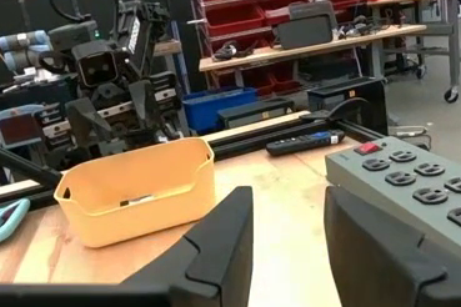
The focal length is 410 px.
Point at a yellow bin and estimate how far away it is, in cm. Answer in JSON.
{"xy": [151, 177], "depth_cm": 61.2}
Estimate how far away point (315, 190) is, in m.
0.555
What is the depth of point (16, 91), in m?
2.433
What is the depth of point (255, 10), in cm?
331.6
